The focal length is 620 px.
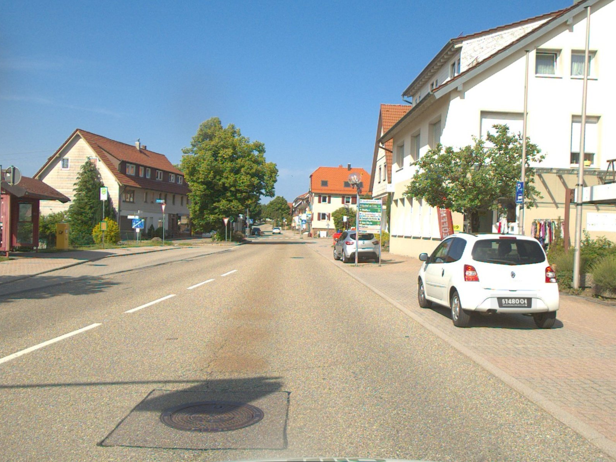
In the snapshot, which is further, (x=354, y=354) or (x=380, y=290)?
(x=380, y=290)

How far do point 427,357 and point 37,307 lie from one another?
841 centimetres

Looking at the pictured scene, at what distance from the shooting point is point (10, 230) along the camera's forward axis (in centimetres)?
2336

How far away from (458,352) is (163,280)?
41.3 feet

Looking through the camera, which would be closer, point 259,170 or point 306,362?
point 306,362

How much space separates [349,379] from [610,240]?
22315mm

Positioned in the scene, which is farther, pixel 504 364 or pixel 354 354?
pixel 354 354

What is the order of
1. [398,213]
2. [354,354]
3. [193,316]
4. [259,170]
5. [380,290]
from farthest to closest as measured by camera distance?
[259,170], [398,213], [380,290], [193,316], [354,354]

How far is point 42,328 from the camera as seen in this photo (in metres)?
9.78

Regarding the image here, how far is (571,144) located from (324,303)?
16875mm

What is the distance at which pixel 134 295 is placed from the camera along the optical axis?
14.7 metres

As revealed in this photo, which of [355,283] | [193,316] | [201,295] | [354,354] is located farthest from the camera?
[355,283]

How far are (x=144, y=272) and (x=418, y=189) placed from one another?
10.4 m

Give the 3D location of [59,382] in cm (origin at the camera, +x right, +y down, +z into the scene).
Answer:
(-252, 147, 631)

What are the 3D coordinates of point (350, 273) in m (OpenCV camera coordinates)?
(1.49, 1.45, 21.97)

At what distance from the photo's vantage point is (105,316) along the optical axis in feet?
36.3

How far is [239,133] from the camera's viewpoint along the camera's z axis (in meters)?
65.7

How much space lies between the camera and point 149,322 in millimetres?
10335

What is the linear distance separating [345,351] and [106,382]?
10.1 feet

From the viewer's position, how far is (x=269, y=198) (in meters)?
65.0

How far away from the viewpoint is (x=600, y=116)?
25402 millimetres

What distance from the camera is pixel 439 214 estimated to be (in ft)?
76.2

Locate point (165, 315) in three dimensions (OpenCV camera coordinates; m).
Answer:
(-2.59, 1.46, 11.27)
